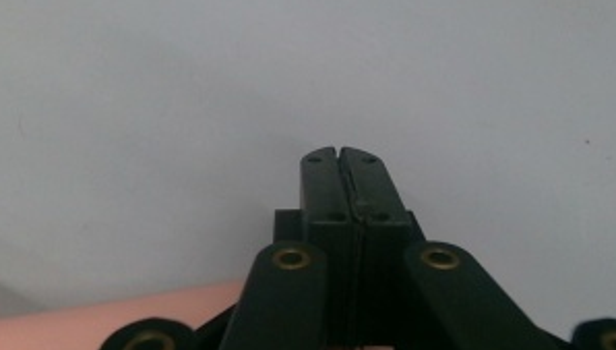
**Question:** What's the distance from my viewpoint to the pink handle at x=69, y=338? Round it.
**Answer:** It's about 8 centimeters away.

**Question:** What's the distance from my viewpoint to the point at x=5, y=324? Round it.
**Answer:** It's about 8 centimeters away.

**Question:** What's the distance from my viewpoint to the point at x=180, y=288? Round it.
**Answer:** It's about 11 centimeters away.

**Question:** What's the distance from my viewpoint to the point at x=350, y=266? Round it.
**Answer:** It's about 8 centimeters away.

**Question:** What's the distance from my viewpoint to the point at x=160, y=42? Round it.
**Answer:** It's about 14 centimeters away.

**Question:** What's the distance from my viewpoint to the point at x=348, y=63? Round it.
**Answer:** It's about 15 centimeters away.

